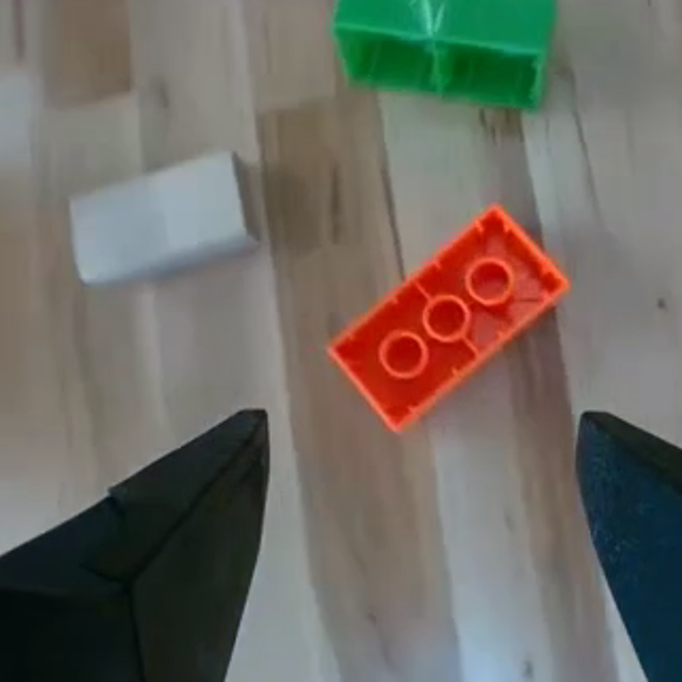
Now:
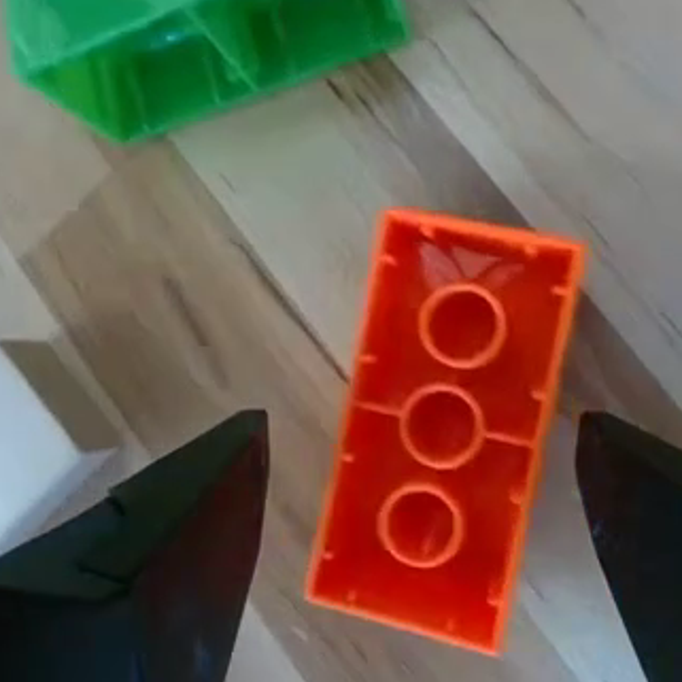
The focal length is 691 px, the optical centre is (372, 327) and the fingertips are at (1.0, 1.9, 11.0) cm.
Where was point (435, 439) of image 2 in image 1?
[438, 321]
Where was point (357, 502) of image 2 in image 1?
[381, 324]
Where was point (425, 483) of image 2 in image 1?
[419, 337]
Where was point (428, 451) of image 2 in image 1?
[431, 324]
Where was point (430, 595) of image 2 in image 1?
[385, 387]
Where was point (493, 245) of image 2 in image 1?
[531, 257]
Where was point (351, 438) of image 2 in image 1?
[400, 293]
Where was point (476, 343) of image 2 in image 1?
[490, 293]
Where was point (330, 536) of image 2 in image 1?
[358, 330]
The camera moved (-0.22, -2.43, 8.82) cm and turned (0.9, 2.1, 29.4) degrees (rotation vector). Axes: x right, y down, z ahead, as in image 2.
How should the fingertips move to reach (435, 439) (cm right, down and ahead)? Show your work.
In image 1: (438, 321)
Lens distortion: small
Corrected for the turn = (438, 321) rotated by (-0.9, -2.1, -29.4) degrees = (405, 306)
Parallax in y = 306 − 439 = -133 px
Pixels from centre = 306 − 327 = -21 px
Depth = (focal length × move down − pixels from centre × move ahead) / parallax = (691 × (-2.43) − (-21) × 8.82) / (-133) = (-1679.13 − (-185.22)) / (-133) = -1493.91 / (-133) = 11.2 cm
Right of the camera = (x − centre x) × depth / focal length = (435 − 372) × 11.2 / 691 = 1.0 cm
Down from the camera = (y − centre y) × depth / focal length = (439 − 327) × 11.2 / 691 = 1.8 cm
From the fingertips = (right, down, depth) − fingertips = (1.0, 1.8, 11.2) − (1.0, 1.9, 11.0) = (0.0, -0.1, 0.2) cm
Between the fingers? yes
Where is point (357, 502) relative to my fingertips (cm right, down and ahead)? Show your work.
In image 1: (381, 324)
Lens distortion: small
Corrected for the turn = (381, 324) rotated by (-0.9, -2.1, -29.4) degrees = (357, 337)
Parallax in y = 337 − 502 = -165 px
Pixels from centre = 337 − 327 = 10 px
Depth = (focal length × move down − pixels from centre × move ahead) / parallax = (691 × (-2.43) − 10 × 8.82) / (-165) = (-1679.13 − 88.2) / (-165) = -1767.33 / (-165) = 10.7 cm
Right of the camera = (x − centre x) × depth / focal length = (357 − 372) × 10.7 / 691 = -0.2 cm
Down from the camera = (y − centre y) × depth / focal length = (502 − 327) × 10.7 / 691 = 2.7 cm
From the fingertips = (right, down, depth) − fingertips = (-0.2, 2.7, 10.7) − (1.0, 1.9, 11.0) = (-1.2, 0.8, -0.3) cm
Between the fingers? yes
